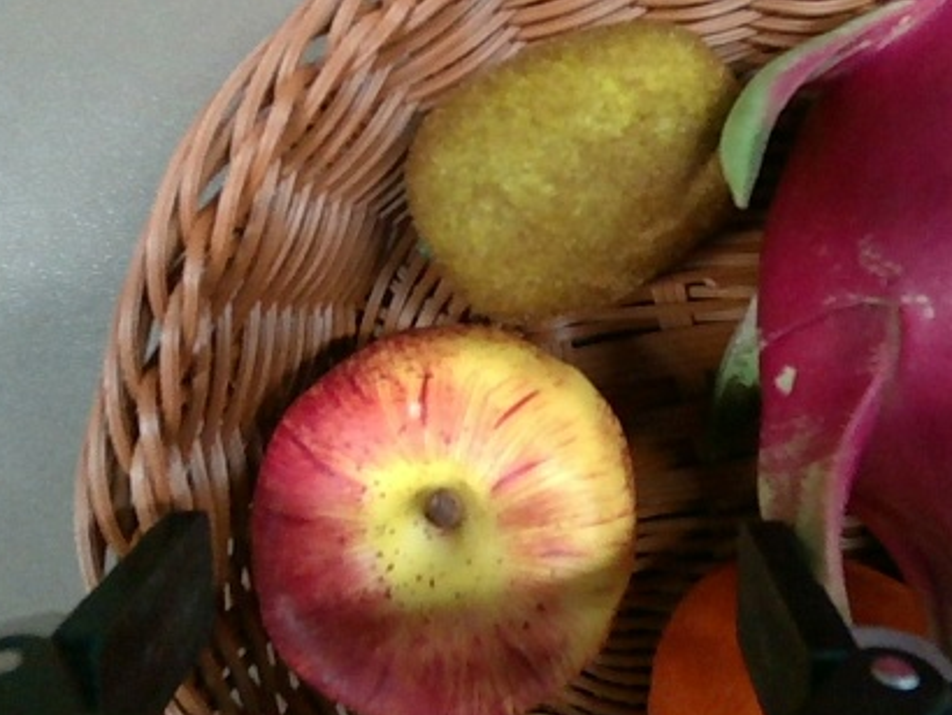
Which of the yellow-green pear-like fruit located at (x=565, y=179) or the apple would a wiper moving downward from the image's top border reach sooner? the yellow-green pear-like fruit
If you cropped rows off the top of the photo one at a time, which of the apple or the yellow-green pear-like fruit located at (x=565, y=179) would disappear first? the yellow-green pear-like fruit
